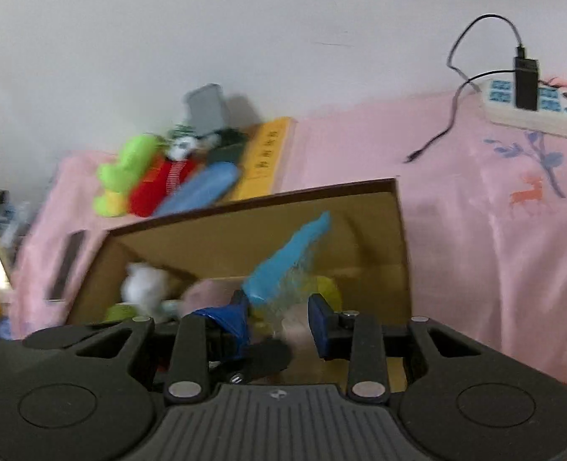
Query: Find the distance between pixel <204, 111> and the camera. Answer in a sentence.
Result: The depth is 18.8 in.
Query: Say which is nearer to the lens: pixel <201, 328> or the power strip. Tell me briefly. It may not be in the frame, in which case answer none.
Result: Going with pixel <201, 328>.
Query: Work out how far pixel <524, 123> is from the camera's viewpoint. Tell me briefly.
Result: About 12.4 in from the camera.
